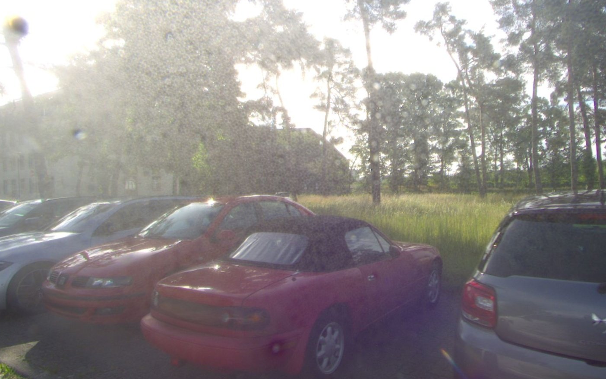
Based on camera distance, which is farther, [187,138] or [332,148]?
[332,148]

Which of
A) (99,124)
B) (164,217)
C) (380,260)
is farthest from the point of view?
(99,124)

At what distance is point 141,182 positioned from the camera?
67018mm

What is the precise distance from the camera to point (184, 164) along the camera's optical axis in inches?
1132

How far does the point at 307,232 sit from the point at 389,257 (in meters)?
0.96

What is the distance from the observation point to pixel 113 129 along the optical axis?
43.5ft

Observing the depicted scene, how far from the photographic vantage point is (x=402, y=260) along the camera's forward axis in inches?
173

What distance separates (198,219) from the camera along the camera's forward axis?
7.06 meters

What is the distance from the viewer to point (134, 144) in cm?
3803

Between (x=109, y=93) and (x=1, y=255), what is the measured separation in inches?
304

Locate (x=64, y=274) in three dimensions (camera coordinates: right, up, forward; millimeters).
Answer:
(-2563, -880, 4805)

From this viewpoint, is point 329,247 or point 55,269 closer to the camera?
point 329,247

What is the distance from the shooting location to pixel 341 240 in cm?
387

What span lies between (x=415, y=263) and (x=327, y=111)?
172 feet

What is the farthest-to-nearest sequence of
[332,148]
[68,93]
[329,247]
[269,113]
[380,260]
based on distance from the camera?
[332,148], [68,93], [269,113], [380,260], [329,247]

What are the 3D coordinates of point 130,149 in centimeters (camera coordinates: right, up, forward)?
(-1511, 338, 3891)

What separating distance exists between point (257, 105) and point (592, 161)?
40.2 meters

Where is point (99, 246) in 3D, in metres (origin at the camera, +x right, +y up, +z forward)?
(-2.62, -0.71, 5.71)

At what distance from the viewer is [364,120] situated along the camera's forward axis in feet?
185

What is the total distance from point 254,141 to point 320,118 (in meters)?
43.5

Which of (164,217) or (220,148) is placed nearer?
(164,217)

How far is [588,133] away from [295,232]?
4826 cm

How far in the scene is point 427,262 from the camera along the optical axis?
4813 mm
